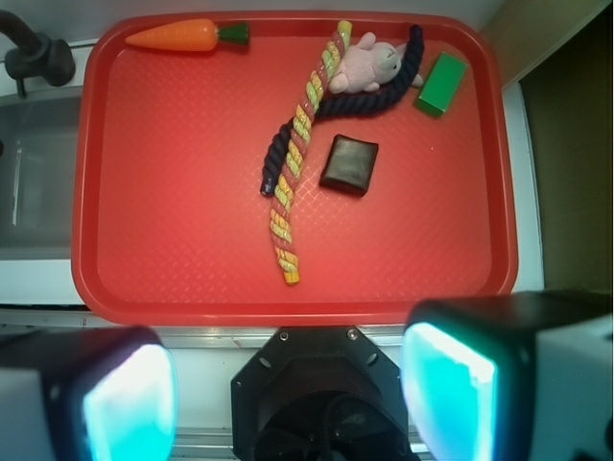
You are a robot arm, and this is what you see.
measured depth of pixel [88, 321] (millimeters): 308
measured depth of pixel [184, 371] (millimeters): 305
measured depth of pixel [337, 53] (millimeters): 298
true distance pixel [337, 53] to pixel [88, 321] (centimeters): 36.1
